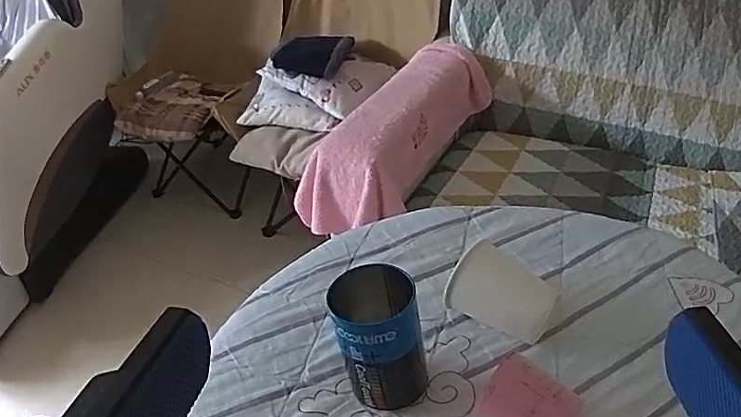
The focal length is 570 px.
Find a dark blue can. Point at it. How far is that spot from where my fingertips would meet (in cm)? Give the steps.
Where the fingertips would meet: at (432, 298), depth ~ 13.1 cm
Dark blue can: at (376, 335), depth ~ 37.7 cm
Ahead = object depth - fingertip depth = 37.7 - 13.1 = 24.6 cm
Right of the fingertips ~ -3.9 cm
Down from the fingertips ~ 9.3 cm
Distance = sqrt(ahead**2 + right**2 + down**2) = sqrt(24.6**2 + (-3.9)**2 + 9.3**2) = 26.6 cm
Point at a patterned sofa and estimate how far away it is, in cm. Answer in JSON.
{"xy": [723, 132], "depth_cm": 130.0}
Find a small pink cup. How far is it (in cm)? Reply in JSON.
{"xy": [528, 396], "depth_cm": 37.0}
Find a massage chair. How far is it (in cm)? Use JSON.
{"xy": [12, 132], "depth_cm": 126.4}
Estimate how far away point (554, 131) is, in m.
1.476
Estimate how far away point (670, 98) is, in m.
1.339
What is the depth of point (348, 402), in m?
0.434
